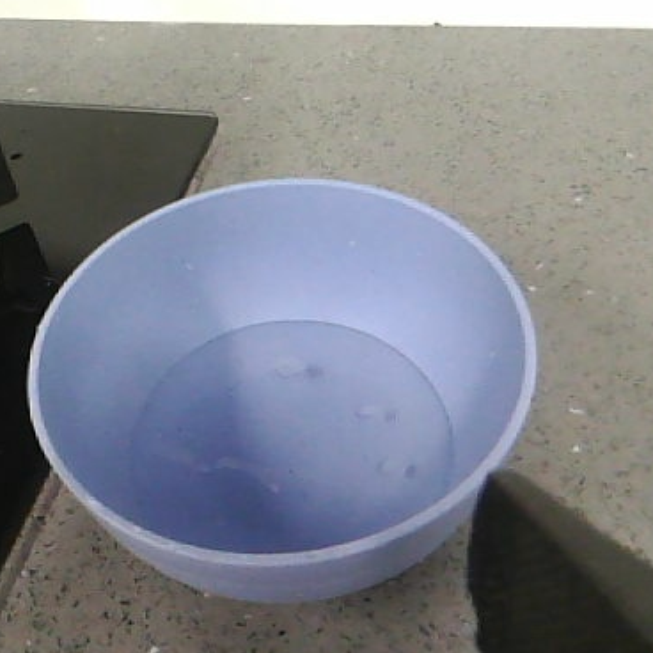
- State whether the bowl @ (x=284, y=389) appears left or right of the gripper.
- Pretty sure it's right.
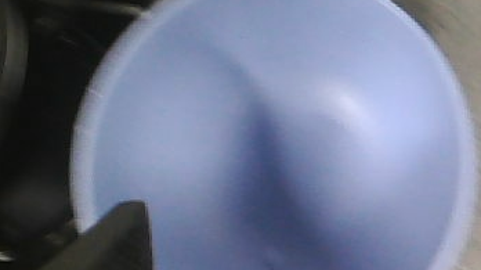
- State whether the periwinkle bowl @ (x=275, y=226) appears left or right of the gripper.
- Pretty sure it's left.
